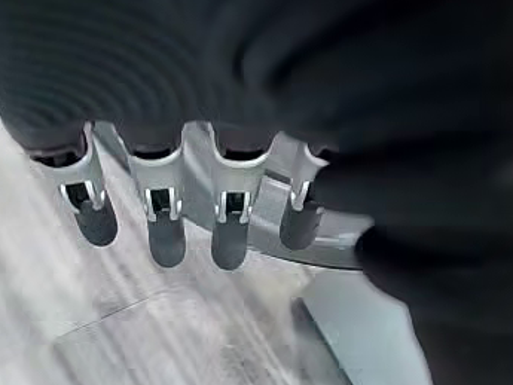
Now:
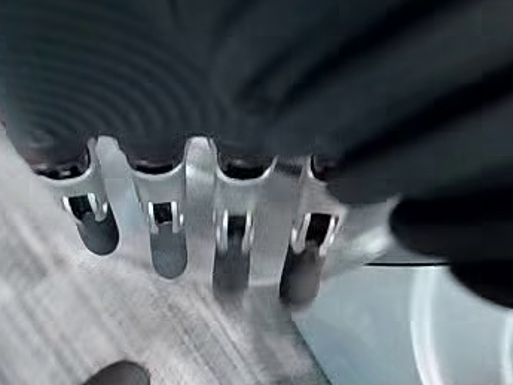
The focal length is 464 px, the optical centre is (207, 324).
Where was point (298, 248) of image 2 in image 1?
moved
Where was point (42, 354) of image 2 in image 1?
[118, 370]
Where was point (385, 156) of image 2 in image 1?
on the gripper
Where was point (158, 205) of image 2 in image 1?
on the gripper
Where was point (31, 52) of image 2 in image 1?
on the gripper
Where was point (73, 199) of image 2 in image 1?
on the gripper
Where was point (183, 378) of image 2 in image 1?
out of view
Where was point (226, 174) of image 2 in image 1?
on the gripper
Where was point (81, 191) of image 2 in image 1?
on the gripper
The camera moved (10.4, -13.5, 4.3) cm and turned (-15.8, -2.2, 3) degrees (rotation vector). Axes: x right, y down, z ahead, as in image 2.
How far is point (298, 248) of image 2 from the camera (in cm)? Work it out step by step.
Same point in image 1: it moved, so can't triangulate
Estimated depth ≈ 15.8 cm
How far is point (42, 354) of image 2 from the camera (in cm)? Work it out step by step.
Same point in image 1: (118, 370)
Lens distortion: small
With the camera's turn undone = (118, 370) rotated by (15.8, 2.2, -3) degrees = (135, 245)
Disparity in y = 245 − 354 = -109 px
Pixels from centre = 245 − 324 = -79 px
Depth = (focal length × move down − pixels from centre × move ahead) / disparity = (464 × (-13.5) − (-79) × 4.3) / (-109) = (-6264 − (-339.7)) / (-109) = -5924.3 / (-109) = 54.4 cm
